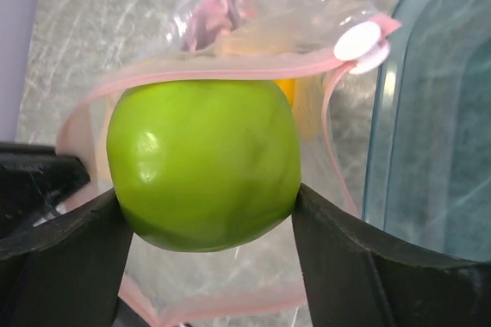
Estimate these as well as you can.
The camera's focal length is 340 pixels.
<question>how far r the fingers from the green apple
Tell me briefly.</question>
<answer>The gap is 0.046 metres.</answer>
